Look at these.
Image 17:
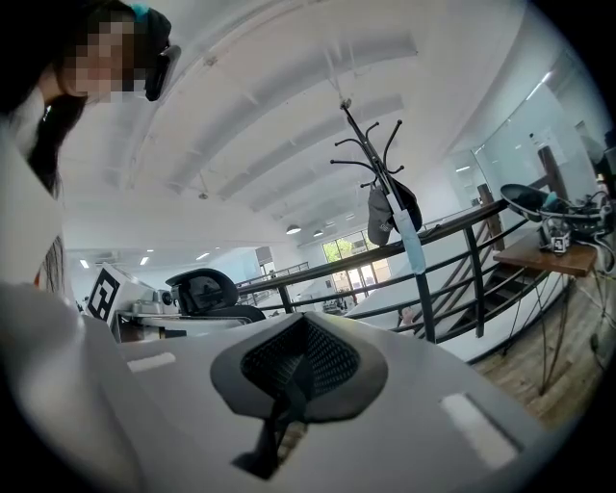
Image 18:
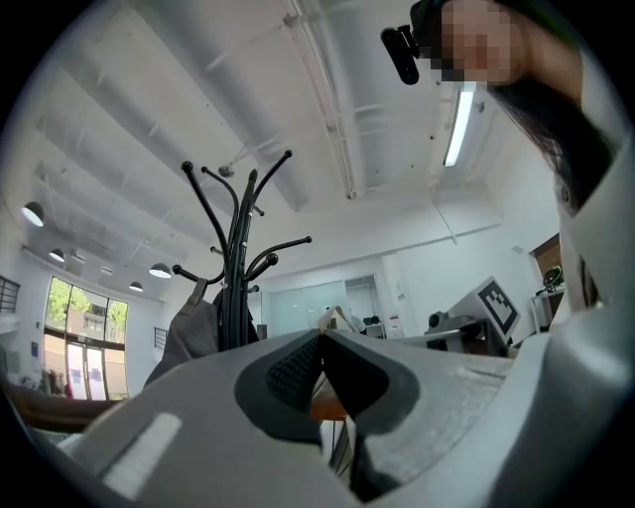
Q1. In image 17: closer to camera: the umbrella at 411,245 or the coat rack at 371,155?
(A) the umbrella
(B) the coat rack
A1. A

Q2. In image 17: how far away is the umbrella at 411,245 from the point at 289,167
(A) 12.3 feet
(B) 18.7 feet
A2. A

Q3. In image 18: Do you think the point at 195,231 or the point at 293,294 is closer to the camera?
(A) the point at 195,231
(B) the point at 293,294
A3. A

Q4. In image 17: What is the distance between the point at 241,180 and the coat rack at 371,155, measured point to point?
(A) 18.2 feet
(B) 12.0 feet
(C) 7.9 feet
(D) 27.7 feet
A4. B

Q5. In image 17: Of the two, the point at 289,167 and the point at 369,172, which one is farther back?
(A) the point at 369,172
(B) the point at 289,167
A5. A

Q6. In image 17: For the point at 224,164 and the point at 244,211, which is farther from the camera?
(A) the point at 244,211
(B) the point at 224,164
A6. A

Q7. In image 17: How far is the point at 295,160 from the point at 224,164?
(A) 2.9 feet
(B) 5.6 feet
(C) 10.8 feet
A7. B

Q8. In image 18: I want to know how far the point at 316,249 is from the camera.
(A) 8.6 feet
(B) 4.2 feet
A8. A

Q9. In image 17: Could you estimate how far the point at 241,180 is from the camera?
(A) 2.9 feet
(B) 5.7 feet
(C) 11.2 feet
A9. C

